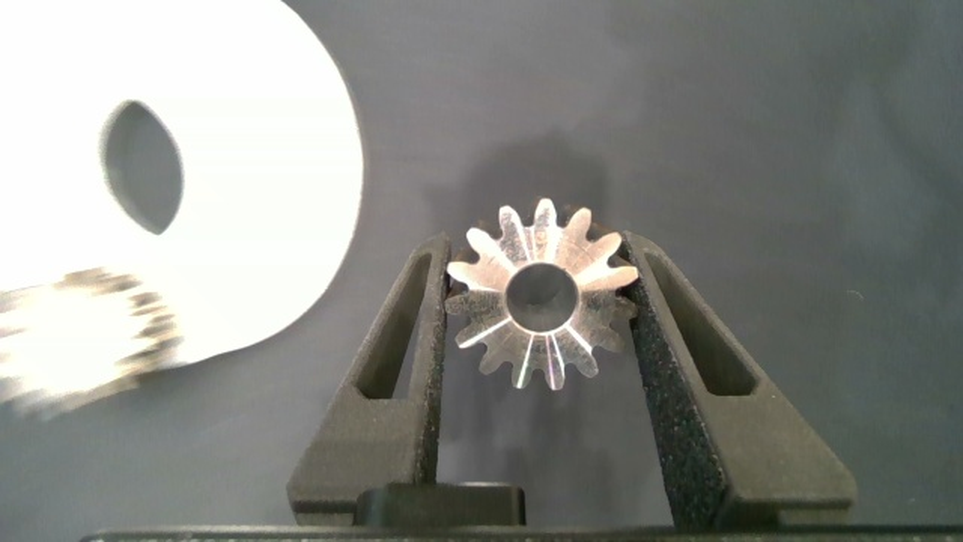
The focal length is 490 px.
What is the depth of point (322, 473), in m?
0.066
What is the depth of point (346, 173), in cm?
16.7
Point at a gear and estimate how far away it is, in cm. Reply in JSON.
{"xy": [516, 306], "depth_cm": 10.7}
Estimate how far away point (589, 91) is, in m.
0.159
